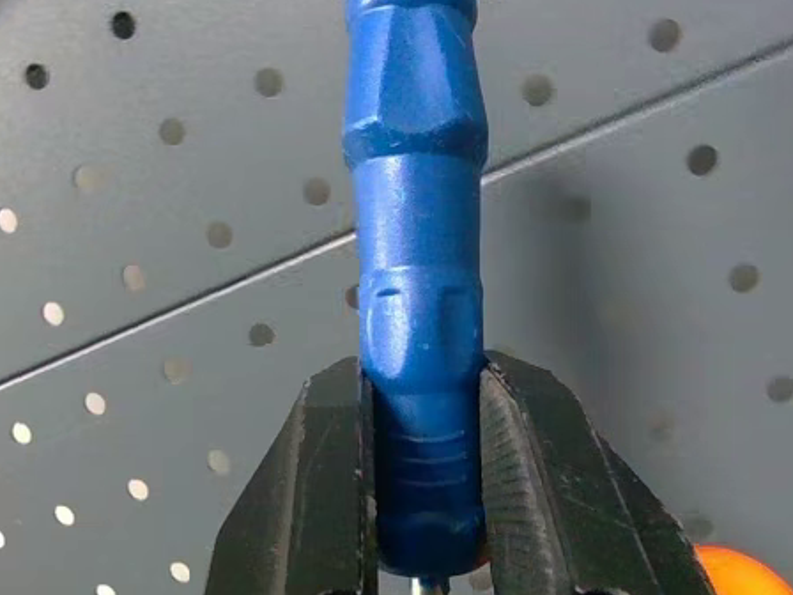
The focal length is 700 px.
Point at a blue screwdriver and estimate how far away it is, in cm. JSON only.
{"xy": [416, 245], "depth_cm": 9.0}
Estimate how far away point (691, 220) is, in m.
0.147
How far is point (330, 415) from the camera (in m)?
0.080
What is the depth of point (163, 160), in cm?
16.5
